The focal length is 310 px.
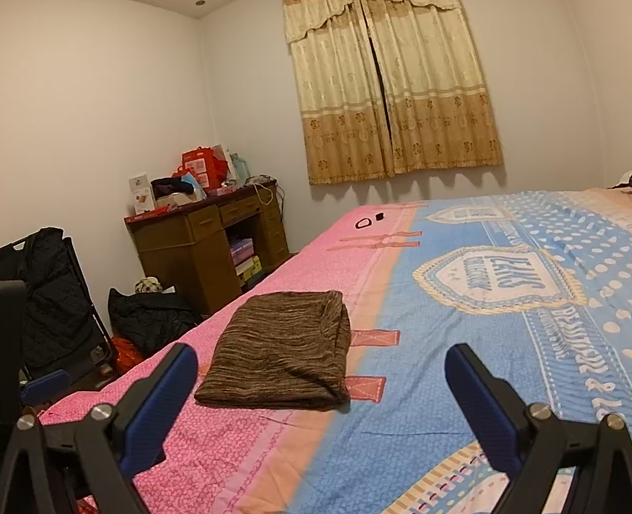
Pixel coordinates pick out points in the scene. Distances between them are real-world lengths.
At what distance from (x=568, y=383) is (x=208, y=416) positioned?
16.57 inches

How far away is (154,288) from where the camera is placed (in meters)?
1.755

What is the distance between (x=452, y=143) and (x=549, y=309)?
1878 millimetres

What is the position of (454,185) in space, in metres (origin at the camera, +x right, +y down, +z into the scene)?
(1.002, -0.519, 2.067)

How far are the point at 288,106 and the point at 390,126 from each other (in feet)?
2.740

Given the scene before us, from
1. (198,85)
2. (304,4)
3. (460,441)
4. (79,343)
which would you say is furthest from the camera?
(198,85)

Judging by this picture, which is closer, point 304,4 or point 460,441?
point 460,441

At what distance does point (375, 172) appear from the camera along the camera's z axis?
7.143 feet

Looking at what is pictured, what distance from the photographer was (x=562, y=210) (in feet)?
2.636

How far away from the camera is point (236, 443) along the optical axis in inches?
11.18

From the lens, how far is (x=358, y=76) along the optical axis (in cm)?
198.0

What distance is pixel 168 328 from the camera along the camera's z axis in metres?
1.565

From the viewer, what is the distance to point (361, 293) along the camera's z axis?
0.574 m

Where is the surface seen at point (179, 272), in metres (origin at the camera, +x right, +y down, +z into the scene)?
(-0.816, 0.094, 1.735)

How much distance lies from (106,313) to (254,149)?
1.730 m

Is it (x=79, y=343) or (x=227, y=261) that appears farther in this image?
(x=227, y=261)

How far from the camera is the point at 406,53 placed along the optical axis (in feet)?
5.932

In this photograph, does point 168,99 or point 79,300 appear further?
point 168,99

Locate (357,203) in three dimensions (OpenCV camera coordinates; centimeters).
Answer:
(31.6, -41.6, 237.2)

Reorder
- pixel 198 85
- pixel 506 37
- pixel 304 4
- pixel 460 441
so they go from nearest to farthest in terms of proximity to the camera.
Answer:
pixel 460 441 → pixel 506 37 → pixel 304 4 → pixel 198 85

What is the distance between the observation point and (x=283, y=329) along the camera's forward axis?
459 mm

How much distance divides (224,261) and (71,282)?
0.940 m

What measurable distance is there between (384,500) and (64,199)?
75.81 inches
